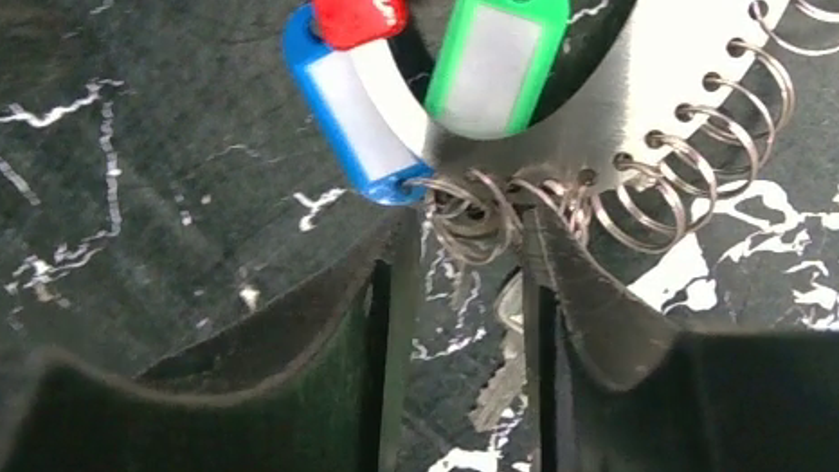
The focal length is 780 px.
Q: What's the distance between the gripper's fingertips and the blue tag at (375, 159)?
A. 8.4 cm
B. 13.5 cm
C. 5.2 cm
D. 3.3 cm
A: D
